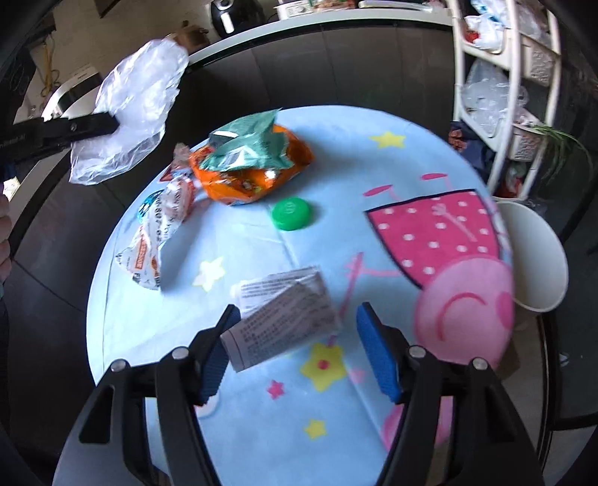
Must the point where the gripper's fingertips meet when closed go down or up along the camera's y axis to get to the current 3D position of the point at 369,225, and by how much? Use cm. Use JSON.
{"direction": "up", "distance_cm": 5.7}

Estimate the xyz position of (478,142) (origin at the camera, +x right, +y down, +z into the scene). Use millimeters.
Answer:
(635, -375, 558)

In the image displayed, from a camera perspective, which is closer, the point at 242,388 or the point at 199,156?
the point at 242,388

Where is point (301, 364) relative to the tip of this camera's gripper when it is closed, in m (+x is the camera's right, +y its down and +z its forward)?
(0.000, 0.042, 0.013)

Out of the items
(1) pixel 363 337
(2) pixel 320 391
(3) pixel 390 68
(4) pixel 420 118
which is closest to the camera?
(1) pixel 363 337

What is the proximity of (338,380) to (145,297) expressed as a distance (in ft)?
0.718

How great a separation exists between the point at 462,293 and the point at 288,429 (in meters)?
0.156

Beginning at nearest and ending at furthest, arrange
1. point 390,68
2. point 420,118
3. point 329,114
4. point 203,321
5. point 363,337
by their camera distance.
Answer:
point 363,337 → point 203,321 → point 329,114 → point 390,68 → point 420,118

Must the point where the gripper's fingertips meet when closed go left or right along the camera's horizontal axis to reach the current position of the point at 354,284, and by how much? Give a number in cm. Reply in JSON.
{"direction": "right", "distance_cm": 4.0}

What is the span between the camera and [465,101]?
54.4cm

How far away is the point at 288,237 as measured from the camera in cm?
21.0

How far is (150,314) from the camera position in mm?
197

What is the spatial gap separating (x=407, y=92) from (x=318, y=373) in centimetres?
112.2

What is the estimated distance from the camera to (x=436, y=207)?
18.5cm

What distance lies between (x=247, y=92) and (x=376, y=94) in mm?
586

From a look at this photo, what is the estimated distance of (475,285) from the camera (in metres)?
0.135

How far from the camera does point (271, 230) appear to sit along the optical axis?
22.0cm

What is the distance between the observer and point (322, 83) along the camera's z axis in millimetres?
807

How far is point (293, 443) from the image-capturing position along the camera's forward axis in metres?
0.109

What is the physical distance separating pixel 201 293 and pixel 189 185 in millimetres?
142

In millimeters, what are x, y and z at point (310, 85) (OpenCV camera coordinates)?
(49, -717, 822)

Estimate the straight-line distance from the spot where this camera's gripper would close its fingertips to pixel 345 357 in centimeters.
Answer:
4.7

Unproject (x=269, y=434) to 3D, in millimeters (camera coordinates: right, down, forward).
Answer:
(-20, 125, 116)

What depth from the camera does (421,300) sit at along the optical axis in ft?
0.474

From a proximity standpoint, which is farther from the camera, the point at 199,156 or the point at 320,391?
the point at 199,156

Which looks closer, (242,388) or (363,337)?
(363,337)

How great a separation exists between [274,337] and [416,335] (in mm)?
96
